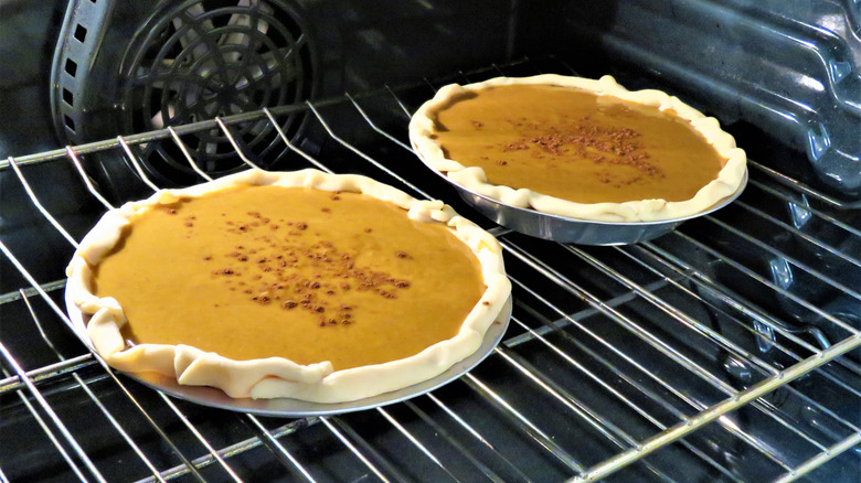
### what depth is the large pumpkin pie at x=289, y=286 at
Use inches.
31.6 in.

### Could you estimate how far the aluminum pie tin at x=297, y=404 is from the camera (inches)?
28.2 in.

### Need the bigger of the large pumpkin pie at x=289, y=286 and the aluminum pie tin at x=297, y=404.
The large pumpkin pie.

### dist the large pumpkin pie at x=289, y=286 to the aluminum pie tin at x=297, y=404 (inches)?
4.1 in.

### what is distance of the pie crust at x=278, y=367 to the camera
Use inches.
28.0 in.

